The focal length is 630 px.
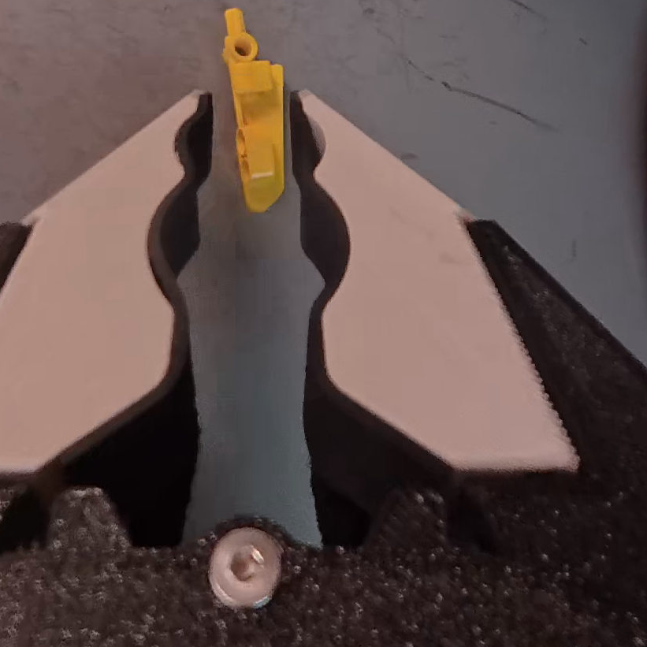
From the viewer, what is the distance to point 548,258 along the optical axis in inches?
8.05

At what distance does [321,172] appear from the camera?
4.11 inches

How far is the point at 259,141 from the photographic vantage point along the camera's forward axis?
6.10 inches

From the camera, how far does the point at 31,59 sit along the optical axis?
139 millimetres

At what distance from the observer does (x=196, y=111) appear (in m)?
0.115

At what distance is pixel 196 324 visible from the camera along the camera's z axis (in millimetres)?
161

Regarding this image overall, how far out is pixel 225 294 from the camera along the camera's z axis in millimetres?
164

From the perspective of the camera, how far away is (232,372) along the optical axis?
16.6 cm
